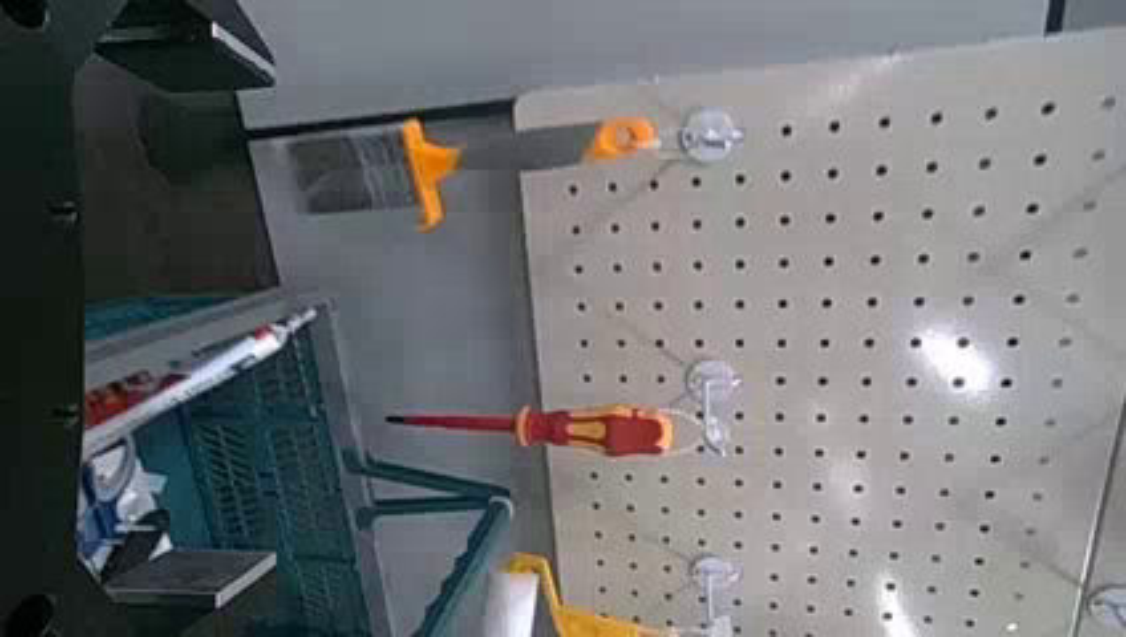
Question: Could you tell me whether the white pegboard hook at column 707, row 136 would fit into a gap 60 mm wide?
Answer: yes

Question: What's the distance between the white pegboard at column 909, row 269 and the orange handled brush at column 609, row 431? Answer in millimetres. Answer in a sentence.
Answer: The white pegboard at column 909, row 269 and the orange handled brush at column 609, row 431 are 225 mm apart.

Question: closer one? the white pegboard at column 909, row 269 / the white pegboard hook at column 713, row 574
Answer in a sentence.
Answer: When the white pegboard at column 909, row 269 and the white pegboard hook at column 713, row 574 are compared by distance to the camera, the closer is the white pegboard.

